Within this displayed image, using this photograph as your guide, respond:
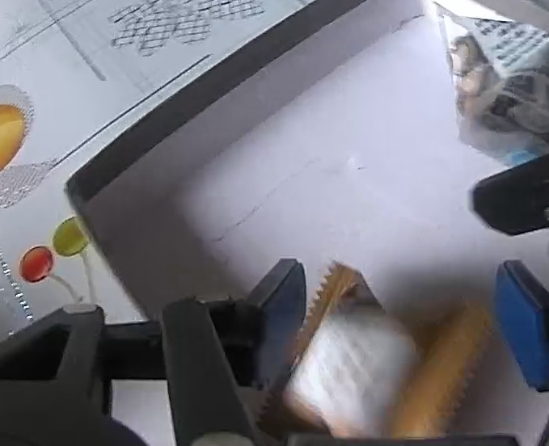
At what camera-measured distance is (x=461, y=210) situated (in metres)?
0.220

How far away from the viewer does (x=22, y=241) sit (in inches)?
10.11

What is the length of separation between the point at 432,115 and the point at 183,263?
0.394ft

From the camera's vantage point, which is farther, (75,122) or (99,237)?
(75,122)

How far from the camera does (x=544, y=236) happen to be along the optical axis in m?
0.206

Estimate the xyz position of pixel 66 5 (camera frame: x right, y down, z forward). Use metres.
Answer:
(-0.137, -0.131, 0.349)

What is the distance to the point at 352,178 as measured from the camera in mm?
237

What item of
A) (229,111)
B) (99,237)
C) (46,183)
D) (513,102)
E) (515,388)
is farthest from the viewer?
(46,183)

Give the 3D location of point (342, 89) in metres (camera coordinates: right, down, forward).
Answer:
(0.030, -0.059, 0.262)

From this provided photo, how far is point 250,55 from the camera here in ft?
0.797

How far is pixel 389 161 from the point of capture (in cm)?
23.8

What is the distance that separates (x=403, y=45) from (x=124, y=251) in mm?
158

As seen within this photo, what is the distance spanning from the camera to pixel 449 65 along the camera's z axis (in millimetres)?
260

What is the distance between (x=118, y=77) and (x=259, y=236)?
0.130m

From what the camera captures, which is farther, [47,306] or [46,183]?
[46,183]

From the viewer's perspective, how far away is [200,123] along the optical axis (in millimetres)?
242

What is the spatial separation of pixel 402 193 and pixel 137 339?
152mm

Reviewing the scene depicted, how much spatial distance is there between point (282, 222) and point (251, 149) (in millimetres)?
39

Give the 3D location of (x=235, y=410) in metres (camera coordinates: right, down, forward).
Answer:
(-0.006, 0.024, 0.076)

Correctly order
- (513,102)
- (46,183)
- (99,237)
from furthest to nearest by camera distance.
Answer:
(46,183) → (99,237) → (513,102)

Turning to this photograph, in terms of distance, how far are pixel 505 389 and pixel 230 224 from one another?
119 millimetres

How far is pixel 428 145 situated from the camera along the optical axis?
0.238m

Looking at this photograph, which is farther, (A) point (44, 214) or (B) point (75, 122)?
(B) point (75, 122)
